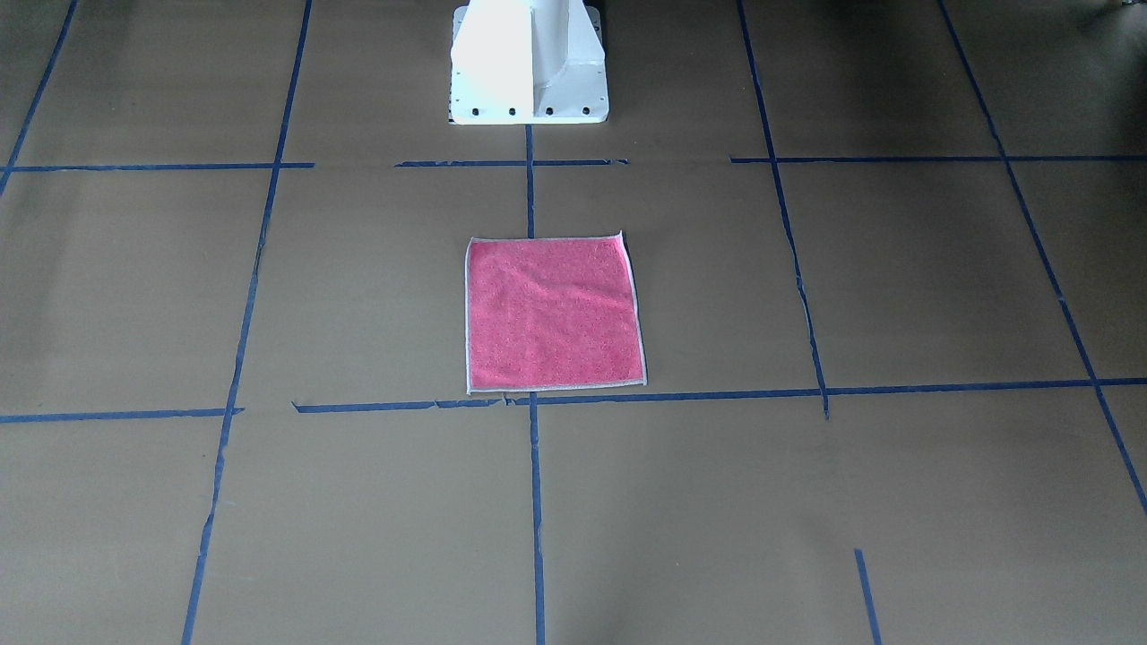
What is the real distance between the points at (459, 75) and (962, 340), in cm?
89.0
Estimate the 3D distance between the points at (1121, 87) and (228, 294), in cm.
155.8
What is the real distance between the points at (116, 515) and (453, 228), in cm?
56.4
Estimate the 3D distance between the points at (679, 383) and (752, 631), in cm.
31.2
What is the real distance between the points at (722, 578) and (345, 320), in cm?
60.6
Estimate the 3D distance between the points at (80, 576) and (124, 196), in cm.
54.3
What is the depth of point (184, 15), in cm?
108.7
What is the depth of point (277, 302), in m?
0.88
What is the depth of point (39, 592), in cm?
71.9
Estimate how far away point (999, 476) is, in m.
0.82
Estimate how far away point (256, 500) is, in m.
0.76
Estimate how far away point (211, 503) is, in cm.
76.3
